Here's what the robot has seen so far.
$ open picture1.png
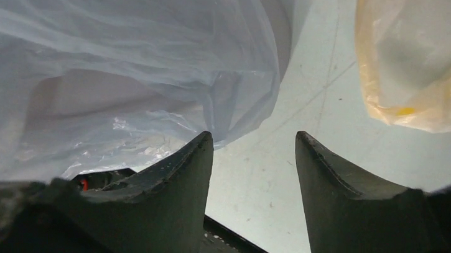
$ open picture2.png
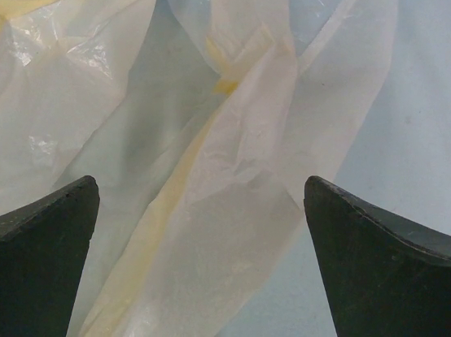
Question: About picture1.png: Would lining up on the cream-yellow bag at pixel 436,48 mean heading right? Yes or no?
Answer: yes

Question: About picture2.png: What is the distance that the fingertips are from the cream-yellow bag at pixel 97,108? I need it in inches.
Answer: Approximately 4.3 inches.

